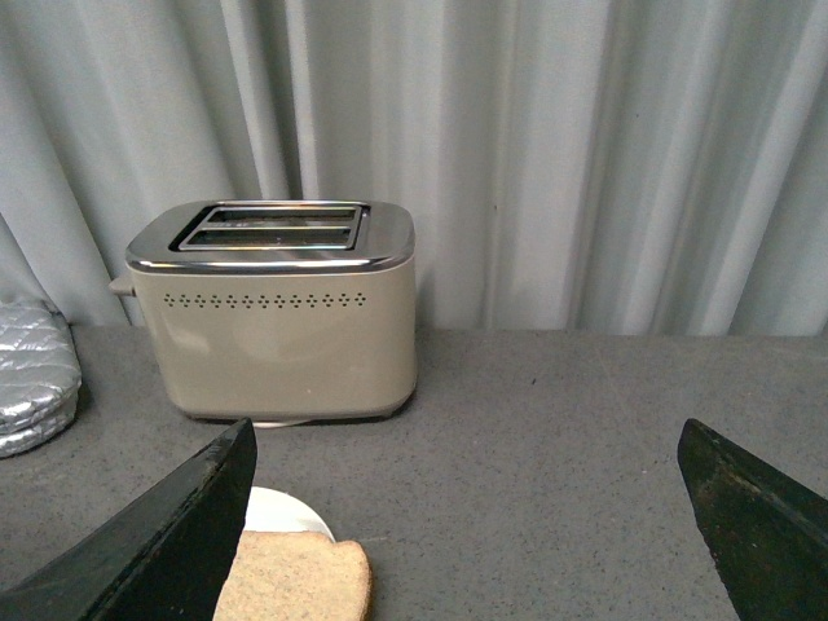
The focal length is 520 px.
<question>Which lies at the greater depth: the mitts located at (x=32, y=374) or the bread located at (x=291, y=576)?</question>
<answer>Looks like the mitts.</answer>
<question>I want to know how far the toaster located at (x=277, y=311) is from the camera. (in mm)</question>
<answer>435 millimetres.</answer>
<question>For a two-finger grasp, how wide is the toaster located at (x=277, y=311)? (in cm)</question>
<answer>Looks like 23.9 centimetres.</answer>
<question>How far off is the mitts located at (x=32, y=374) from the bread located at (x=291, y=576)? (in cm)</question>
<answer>It's about 35.8 centimetres.</answer>
